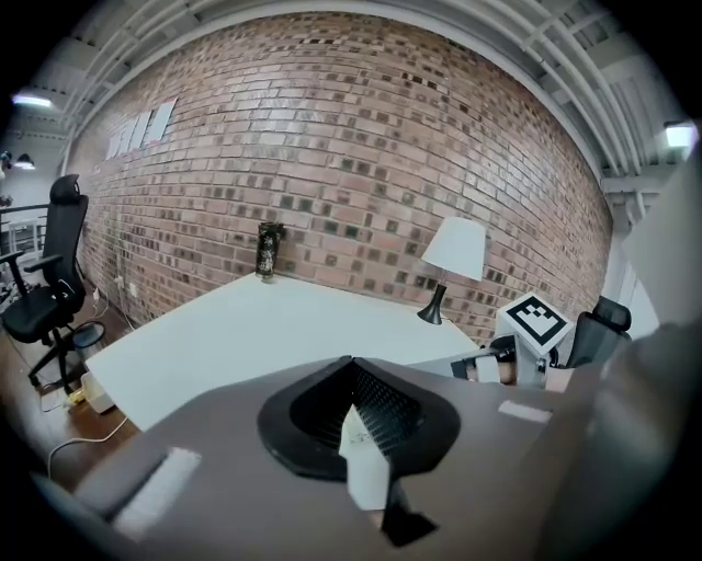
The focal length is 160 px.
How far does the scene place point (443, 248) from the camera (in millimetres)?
477

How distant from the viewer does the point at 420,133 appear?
0.515 m

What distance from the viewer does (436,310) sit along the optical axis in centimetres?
56.8

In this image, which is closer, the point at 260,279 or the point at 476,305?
the point at 260,279

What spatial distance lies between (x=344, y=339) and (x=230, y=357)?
0.739 feet

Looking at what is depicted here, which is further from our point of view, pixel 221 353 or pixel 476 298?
pixel 476 298

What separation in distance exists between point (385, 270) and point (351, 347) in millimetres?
393

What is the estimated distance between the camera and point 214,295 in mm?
358

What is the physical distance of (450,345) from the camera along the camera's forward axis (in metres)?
0.419

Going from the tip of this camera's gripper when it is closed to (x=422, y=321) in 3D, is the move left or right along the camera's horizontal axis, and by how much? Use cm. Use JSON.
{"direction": "right", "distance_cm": 24.9}

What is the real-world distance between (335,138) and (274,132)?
0.254 meters

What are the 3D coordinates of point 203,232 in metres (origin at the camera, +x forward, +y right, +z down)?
(0.594, -0.670, -0.209)

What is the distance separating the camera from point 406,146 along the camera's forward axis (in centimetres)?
53.1

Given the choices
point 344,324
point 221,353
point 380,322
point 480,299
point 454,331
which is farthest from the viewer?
point 480,299

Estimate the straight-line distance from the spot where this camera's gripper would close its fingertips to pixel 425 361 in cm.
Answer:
30.5

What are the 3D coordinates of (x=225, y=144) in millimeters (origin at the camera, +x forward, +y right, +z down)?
(499, -550, -593)

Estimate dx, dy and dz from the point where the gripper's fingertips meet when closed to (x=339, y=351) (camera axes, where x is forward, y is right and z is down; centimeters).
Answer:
(19.9, -3.0, 9.0)

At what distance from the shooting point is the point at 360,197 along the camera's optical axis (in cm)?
58.2

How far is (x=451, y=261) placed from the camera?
17.88 inches

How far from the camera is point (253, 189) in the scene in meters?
0.560

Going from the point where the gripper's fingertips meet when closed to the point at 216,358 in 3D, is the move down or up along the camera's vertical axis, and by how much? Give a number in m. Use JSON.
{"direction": "down", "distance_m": 0.070}

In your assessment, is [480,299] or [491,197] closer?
[491,197]

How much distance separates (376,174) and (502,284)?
2.681ft

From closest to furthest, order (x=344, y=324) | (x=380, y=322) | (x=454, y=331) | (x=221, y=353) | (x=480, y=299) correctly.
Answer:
(x=221, y=353), (x=344, y=324), (x=380, y=322), (x=454, y=331), (x=480, y=299)

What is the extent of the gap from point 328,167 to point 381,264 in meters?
0.428

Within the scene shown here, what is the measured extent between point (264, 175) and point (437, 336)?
0.847 meters

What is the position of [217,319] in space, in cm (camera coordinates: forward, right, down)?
(28.2, -27.3, 8.4)
